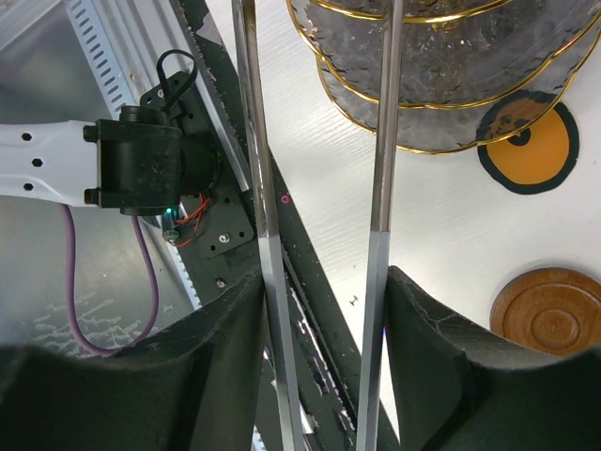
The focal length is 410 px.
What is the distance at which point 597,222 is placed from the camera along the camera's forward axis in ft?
1.09

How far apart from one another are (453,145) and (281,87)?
185 mm

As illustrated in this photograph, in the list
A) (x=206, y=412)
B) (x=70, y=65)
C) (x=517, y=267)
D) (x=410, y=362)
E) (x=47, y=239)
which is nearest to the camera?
(x=206, y=412)

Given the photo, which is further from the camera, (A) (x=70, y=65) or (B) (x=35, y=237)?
(B) (x=35, y=237)

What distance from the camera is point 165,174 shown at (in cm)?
34.0

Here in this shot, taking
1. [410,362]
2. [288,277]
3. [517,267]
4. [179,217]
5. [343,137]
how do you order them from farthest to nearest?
[179,217] → [288,277] → [343,137] → [517,267] → [410,362]

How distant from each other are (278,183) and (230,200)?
2.16 inches

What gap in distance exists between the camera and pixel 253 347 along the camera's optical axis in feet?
0.38

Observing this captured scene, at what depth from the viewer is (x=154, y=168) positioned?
334 millimetres

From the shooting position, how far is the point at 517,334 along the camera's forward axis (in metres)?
0.36

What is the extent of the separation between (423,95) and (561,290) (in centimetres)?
23.0

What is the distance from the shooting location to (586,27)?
20.4cm

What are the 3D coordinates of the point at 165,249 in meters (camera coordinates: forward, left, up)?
(0.491, 0.158, -0.028)

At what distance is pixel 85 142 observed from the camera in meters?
0.31

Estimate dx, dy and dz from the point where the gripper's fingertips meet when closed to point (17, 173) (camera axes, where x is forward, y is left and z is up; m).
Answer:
(0.140, 0.201, 0.053)

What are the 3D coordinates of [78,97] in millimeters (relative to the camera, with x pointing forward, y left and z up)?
(509, 268, 155)

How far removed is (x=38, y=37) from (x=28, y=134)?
0.31 m

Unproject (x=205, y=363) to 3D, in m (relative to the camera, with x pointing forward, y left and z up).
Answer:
(0.074, 0.017, -0.025)

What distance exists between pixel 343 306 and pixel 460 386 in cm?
36.8

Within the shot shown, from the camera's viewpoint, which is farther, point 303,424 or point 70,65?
point 70,65

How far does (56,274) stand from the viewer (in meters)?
0.56

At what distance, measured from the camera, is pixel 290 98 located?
0.42 metres

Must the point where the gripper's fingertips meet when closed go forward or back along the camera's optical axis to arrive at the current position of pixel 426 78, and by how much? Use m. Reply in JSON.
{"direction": "forward", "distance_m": 0.083}

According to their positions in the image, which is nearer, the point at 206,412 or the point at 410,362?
the point at 206,412

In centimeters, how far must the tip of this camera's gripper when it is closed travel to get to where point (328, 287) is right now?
28.6

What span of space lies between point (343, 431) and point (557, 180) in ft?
1.09

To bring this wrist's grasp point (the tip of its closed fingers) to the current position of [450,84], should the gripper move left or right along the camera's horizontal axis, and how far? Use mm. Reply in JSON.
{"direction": "right", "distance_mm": 79}
